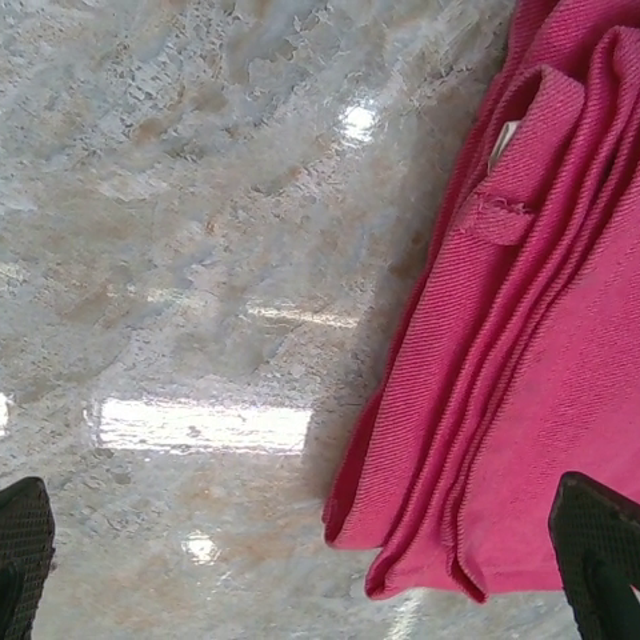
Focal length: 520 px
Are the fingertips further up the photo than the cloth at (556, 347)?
No.

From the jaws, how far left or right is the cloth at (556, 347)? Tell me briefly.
Roughly 3.1in right for the cloth at (556, 347).

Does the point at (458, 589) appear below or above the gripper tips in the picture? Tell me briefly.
The point at (458, 589) appears below the gripper tips in the picture.

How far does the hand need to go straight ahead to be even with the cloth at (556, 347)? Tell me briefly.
Estimated 2.8in.

